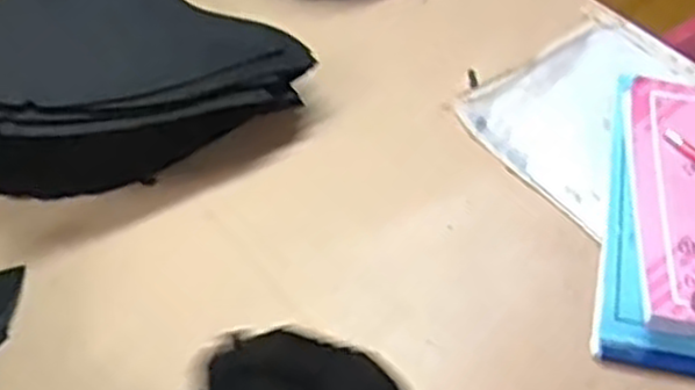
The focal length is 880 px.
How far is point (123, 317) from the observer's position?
65.7 centimetres

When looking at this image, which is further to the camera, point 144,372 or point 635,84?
point 635,84

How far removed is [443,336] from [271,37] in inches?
11.88

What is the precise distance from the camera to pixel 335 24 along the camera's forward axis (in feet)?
2.812

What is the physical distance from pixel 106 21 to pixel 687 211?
0.515 metres

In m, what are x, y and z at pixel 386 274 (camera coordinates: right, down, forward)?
(0.030, 0.060, 0.668)

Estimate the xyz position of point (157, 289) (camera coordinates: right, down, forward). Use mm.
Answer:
(-141, 70, 672)

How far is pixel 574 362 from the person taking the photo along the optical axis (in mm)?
619

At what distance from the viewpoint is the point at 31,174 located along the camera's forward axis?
29.21 inches

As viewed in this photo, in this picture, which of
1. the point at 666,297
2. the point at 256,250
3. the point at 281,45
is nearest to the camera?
the point at 666,297

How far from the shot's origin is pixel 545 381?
613 mm

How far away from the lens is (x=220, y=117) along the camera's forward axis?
740 millimetres

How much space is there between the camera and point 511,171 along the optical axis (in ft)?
2.423

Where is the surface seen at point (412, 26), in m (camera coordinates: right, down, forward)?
(0.065, -0.169, 0.877)

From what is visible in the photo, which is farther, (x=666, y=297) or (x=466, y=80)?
(x=466, y=80)

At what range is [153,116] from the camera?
0.700m

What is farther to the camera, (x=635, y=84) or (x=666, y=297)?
(x=635, y=84)

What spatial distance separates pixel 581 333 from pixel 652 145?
18.4 cm

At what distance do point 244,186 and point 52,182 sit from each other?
15.9 centimetres

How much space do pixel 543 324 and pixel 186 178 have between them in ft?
1.029

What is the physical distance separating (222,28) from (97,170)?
16.1 centimetres

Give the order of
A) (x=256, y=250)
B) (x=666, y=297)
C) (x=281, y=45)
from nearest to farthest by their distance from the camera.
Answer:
1. (x=666, y=297)
2. (x=256, y=250)
3. (x=281, y=45)

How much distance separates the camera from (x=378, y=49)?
849 millimetres
